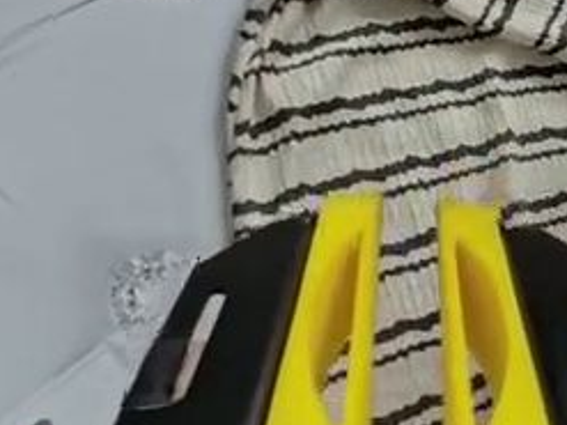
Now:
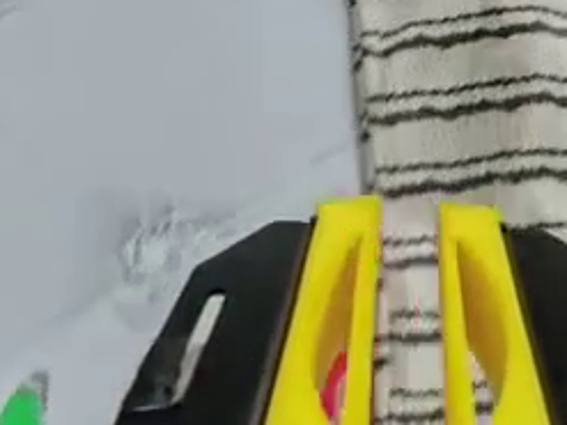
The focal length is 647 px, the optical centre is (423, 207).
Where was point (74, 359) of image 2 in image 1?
[77, 405]
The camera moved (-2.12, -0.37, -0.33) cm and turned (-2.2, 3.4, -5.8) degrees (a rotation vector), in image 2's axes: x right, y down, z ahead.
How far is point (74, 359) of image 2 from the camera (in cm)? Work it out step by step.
Same point in image 1: (77, 405)
Lens distortion: too large to triangulate
Depth ≈ 20.1 cm
